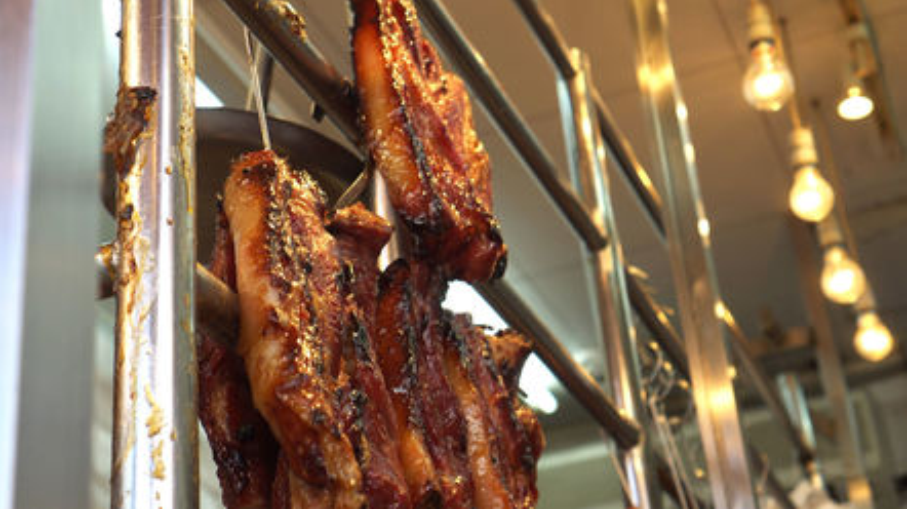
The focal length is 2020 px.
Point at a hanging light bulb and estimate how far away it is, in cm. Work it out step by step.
Position in the image: (766, 66)
Edges: (758, 5), (772, 111)
Span in pixels = √((772 - 758)² + (111 - 5)²) = 107 px
Real span ≈ 15.2 cm
Distance from the camera = focal length × real span / span in pixels = 2020 × 15.2 / 107 = 287.0 cm
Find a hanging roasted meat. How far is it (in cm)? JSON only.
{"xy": [423, 134], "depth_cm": 135.0}
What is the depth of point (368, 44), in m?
1.344
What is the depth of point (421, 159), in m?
1.324
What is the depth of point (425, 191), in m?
1.323
